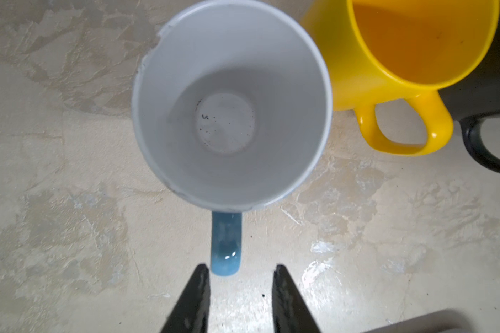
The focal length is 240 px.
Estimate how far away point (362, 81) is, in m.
0.118
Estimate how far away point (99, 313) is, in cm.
18.6
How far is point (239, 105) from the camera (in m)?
0.196
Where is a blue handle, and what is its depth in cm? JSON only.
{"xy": [227, 222], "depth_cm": 11.2}
